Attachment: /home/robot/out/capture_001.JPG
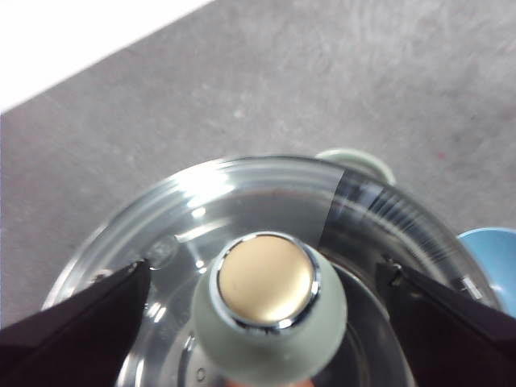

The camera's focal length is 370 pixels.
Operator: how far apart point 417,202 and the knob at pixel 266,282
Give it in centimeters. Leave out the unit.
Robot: 14
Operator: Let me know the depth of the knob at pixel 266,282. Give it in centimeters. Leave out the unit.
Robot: 15
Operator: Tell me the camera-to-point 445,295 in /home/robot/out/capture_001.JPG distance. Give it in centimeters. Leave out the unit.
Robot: 10
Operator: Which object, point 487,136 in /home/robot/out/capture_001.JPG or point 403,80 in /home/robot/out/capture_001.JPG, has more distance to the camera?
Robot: point 403,80 in /home/robot/out/capture_001.JPG
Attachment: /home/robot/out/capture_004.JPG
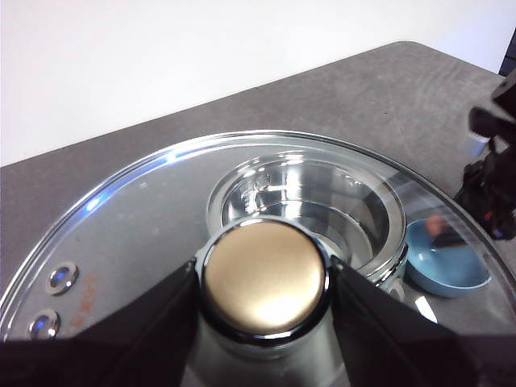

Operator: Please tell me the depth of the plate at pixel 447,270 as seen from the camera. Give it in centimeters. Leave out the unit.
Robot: 49
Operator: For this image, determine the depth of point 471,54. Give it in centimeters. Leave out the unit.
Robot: 135
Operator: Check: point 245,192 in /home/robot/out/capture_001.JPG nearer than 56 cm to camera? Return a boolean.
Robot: true
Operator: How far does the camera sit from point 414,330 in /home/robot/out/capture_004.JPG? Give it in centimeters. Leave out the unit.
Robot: 8
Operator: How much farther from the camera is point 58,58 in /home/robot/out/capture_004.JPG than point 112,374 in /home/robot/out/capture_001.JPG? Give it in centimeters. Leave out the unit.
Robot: 59
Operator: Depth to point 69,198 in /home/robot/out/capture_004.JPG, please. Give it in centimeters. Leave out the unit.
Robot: 68
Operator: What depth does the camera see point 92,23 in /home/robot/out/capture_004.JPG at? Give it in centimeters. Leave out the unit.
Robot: 69
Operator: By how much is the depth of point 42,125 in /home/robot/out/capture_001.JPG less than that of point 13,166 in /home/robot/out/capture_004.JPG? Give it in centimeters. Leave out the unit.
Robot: 24
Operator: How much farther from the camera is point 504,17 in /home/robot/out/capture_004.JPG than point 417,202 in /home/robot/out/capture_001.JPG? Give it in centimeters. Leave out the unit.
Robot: 109
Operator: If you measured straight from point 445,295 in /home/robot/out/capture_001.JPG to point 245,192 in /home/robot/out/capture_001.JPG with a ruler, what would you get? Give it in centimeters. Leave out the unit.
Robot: 18
